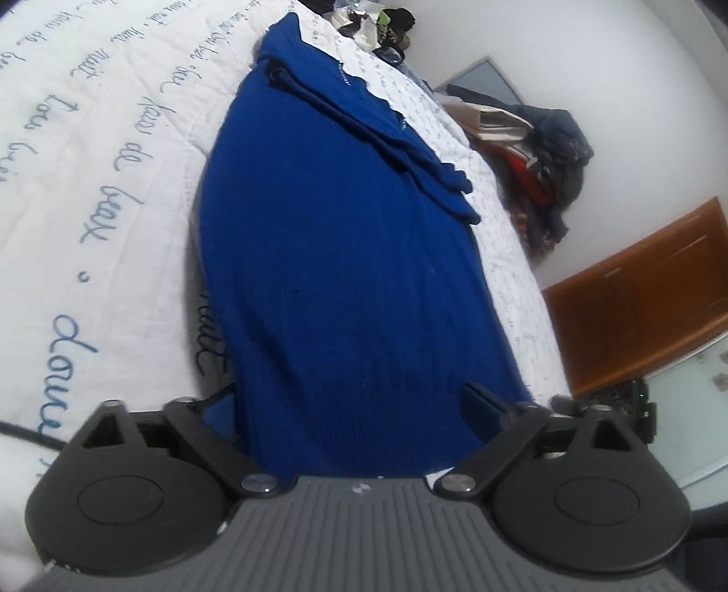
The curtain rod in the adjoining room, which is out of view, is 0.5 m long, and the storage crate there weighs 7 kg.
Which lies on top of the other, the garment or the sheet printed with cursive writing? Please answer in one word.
Garment
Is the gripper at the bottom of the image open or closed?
The gripper is open.
What depth does the camera see pixel <128, 198> at (centimetres)? Just the number.
13.1
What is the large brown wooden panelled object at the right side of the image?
A wooden door
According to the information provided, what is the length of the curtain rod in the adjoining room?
The curtain rod is 0.5 m long.
